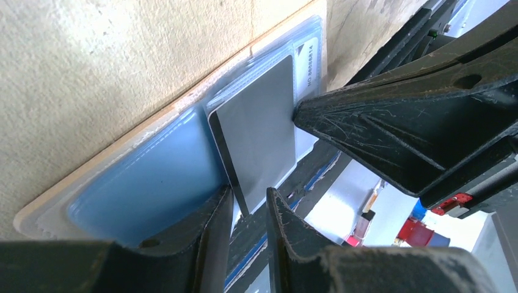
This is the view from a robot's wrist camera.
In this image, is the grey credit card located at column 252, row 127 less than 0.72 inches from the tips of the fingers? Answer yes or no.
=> no
